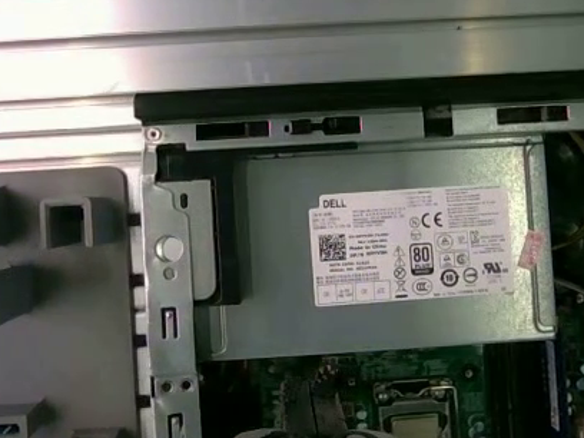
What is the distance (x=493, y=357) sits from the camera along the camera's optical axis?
0.366 metres

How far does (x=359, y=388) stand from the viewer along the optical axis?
1.191 ft

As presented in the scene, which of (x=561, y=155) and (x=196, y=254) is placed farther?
(x=561, y=155)

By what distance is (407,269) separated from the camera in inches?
8.68

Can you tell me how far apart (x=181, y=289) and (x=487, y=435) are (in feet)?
0.837

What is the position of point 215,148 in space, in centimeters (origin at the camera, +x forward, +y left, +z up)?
(20.6, 2.8, 2.6)

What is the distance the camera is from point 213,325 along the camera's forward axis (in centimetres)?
21.7

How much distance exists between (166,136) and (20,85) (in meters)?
0.216

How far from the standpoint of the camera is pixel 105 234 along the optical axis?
1.140 feet

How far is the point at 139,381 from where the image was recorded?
1.222 ft

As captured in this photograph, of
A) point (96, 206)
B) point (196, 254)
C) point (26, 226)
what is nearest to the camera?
point (196, 254)

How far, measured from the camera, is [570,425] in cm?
35.7

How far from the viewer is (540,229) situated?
0.729 feet

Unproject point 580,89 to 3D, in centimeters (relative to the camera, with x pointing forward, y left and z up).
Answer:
(21.0, -10.7, 4.8)

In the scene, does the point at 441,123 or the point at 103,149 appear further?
the point at 103,149

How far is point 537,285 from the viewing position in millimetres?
223

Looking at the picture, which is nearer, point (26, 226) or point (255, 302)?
point (255, 302)

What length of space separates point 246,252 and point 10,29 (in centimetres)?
26.3

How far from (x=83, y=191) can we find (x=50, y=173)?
0.080 ft

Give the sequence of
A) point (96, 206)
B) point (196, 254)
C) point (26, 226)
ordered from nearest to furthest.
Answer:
point (196, 254) < point (96, 206) < point (26, 226)

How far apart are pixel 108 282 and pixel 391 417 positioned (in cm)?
19.8

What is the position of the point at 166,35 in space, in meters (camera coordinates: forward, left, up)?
(0.367, 0.083, 0.122)
